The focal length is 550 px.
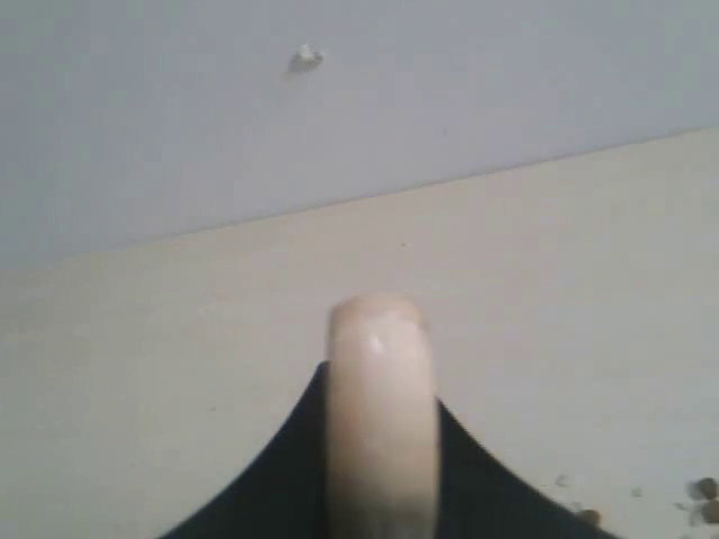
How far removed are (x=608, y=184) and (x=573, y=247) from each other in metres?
0.069

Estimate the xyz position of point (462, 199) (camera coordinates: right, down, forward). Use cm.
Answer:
(8.0, -3.7, 42.2)

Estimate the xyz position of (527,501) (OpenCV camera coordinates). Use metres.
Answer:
(0.021, 0.031, 0.068)

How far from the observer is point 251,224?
488mm

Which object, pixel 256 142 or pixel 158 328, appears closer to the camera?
pixel 158 328

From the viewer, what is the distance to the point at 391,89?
41.9 cm

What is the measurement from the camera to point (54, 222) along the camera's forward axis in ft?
1.774

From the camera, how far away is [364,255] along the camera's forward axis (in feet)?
1.323

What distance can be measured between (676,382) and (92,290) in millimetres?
431

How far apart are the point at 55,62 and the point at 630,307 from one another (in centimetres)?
44.2

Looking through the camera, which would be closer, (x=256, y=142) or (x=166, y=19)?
(x=166, y=19)

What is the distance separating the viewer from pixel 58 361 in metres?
0.408

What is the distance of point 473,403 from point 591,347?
67mm

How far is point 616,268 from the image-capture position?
0.321 meters

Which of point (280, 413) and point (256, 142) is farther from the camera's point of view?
point (256, 142)

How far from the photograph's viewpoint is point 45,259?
1.785 ft

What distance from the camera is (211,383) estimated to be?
0.344 metres

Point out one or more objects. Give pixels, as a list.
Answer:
- paint brush (381, 450)
